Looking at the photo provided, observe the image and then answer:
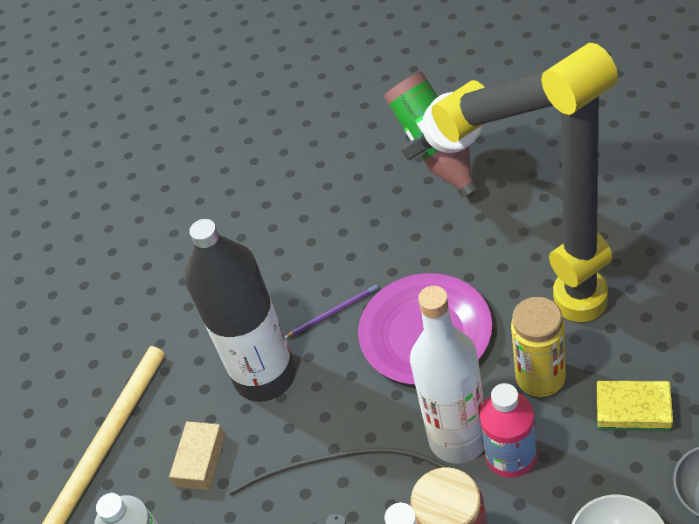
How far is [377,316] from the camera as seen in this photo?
4.901 ft

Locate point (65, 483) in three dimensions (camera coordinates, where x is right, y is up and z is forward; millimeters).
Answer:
(-373, -290, 1429)

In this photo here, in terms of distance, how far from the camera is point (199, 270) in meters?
1.26

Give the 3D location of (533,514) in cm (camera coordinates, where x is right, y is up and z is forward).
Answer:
(21.8, -30.0, 129.5)

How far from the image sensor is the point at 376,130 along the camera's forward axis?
1.73m

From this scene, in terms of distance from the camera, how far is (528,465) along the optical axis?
1.32 meters

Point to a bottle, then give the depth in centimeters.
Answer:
[411,114], 154.0 centimeters

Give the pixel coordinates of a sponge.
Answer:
(634, 405)

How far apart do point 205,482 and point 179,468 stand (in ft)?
0.13

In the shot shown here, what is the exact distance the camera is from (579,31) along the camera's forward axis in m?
1.79

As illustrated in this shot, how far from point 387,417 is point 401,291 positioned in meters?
0.19

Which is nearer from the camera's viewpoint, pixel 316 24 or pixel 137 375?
pixel 137 375

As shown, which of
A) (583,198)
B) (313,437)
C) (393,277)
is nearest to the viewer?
(583,198)

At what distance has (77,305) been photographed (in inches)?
63.48

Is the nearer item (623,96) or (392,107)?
(392,107)

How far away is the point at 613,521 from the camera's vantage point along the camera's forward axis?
1.26 metres

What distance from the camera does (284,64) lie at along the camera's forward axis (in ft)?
6.12

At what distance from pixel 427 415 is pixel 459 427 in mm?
40

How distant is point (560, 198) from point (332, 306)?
36.8cm
